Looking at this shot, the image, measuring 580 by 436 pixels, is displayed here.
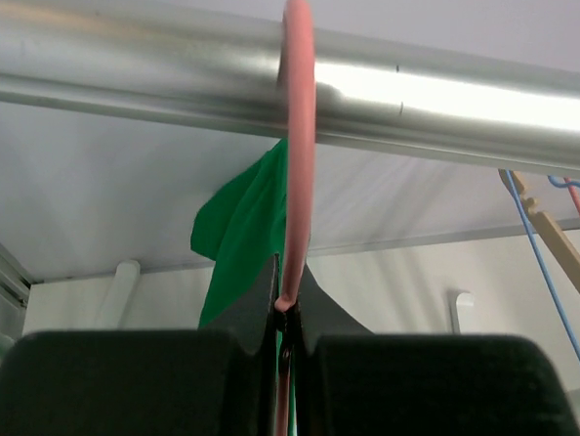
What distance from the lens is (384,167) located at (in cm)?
49.4

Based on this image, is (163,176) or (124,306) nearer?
(163,176)

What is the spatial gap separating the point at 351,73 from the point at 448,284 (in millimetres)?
615

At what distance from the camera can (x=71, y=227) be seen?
1.509 ft

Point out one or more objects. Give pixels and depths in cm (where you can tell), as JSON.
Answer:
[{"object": "salmon-pink hanger", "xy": [299, 126]}, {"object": "silver rail", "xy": [463, 97], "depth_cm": 11.5}]

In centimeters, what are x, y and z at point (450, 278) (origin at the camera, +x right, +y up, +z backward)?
(27.7, -10.3, -65.6)

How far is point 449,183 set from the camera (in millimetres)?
564

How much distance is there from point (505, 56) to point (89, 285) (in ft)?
1.96

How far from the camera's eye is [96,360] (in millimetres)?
33

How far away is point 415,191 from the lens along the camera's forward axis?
56.1 centimetres

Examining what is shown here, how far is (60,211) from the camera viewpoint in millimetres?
433

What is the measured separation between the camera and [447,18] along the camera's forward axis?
0.33 m

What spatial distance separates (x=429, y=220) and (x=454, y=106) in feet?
1.86

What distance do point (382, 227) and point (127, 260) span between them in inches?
15.75

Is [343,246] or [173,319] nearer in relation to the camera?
[173,319]

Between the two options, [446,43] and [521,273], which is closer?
[446,43]

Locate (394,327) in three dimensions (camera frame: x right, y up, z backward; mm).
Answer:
(163, -169, -591)

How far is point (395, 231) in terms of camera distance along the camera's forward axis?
0.66 meters
